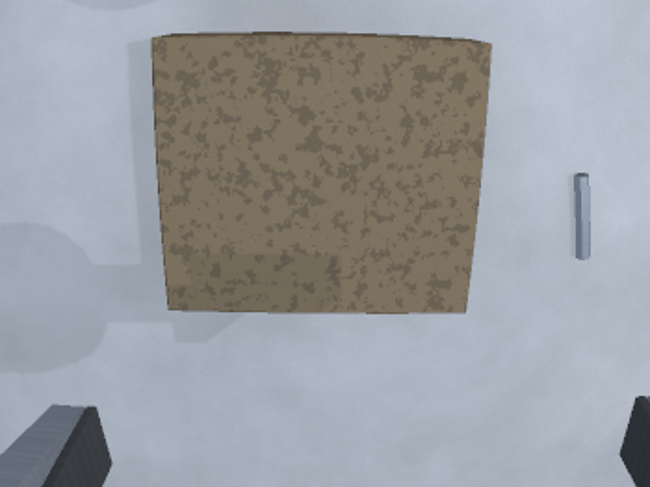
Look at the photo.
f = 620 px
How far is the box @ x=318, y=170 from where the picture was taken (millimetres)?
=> 201 mm
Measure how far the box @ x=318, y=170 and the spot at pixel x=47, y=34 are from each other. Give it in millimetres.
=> 119 mm
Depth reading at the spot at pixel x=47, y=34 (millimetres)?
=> 211 mm
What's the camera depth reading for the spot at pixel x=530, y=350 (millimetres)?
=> 266 mm
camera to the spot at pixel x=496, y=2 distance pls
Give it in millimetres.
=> 211 mm
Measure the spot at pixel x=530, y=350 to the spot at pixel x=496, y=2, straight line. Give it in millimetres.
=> 151 mm
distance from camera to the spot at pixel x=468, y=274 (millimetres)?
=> 216 mm
